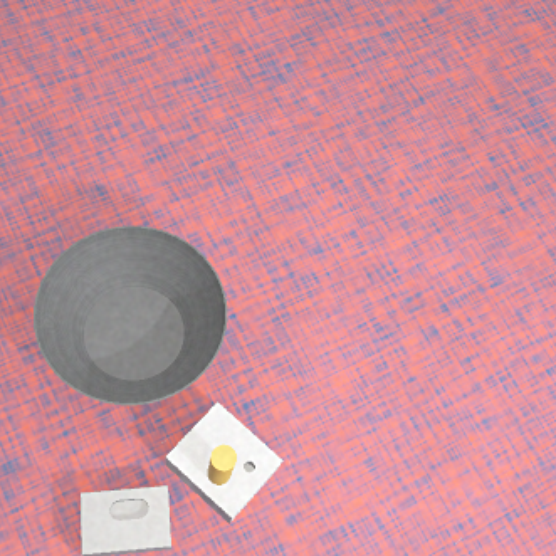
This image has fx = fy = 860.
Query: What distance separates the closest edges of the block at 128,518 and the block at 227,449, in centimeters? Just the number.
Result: 1.4
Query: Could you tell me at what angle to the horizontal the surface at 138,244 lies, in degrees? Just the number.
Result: 60
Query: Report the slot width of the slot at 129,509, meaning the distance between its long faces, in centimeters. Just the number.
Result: 1.5
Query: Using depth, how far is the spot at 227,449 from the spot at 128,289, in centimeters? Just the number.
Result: 20.4
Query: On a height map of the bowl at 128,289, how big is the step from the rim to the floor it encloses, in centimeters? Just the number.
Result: 5.1
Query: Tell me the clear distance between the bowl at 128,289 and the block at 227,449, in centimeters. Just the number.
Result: 2.6
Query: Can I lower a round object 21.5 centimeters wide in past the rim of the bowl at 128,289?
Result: no
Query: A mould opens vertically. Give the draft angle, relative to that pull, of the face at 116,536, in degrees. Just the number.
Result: 90
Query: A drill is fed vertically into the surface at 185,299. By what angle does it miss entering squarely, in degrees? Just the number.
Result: 51
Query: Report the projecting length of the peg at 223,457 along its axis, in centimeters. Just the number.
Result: 6.3
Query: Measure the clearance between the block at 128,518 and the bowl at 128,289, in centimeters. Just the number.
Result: 6.5
